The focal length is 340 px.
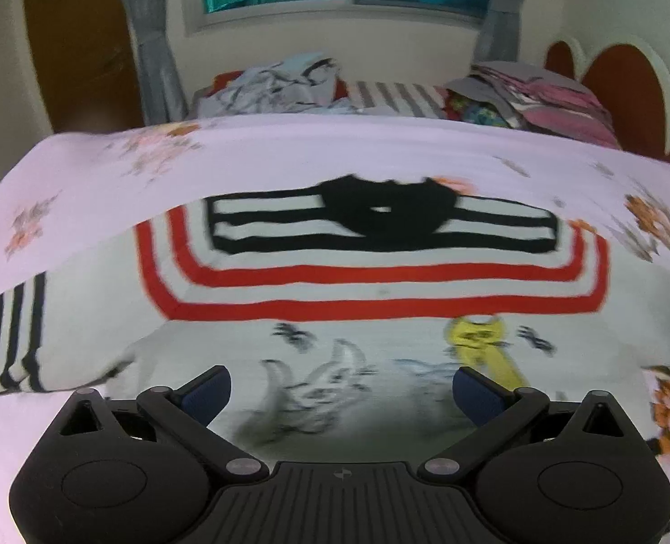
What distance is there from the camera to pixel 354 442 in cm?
18.9

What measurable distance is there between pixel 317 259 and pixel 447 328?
126 mm

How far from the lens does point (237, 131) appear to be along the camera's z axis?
1.610 feet

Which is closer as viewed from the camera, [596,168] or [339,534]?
[339,534]

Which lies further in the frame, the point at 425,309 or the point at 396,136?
the point at 396,136

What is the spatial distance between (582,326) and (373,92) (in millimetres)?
1552

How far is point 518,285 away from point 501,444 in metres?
0.245

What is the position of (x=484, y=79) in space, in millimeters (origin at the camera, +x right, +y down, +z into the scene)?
(606, -806, 1133)

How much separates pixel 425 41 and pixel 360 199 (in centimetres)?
171.7

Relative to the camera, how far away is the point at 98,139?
51.3 centimetres

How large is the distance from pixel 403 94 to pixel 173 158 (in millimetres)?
1397

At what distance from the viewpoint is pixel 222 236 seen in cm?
31.7

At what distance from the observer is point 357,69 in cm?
160.6

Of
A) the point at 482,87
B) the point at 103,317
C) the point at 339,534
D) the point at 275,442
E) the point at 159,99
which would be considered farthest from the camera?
the point at 159,99

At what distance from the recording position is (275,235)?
31.8cm

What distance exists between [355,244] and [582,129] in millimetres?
1051

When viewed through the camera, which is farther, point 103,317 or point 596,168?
point 596,168

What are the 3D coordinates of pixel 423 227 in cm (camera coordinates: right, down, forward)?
(8.8, -4.4, 32.6)

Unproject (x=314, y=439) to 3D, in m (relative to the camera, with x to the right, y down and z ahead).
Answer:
(-0.013, 0.103, 0.191)

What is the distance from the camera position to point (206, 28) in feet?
4.585

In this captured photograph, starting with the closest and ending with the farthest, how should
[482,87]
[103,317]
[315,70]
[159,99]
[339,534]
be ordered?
[339,534], [103,317], [482,87], [315,70], [159,99]

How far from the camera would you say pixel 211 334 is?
0.794 ft

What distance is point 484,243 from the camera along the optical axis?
1.017ft
